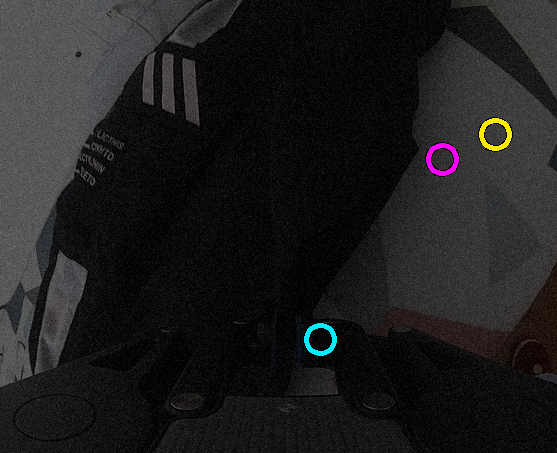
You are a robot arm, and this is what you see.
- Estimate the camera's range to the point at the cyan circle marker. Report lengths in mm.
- Estimated at 93 millimeters.
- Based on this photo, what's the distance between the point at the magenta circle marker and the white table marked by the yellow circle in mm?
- Looks like 39 millimeters.
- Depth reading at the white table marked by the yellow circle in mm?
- 154 millimeters, roughly.
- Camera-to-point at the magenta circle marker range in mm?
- That's 169 millimeters.
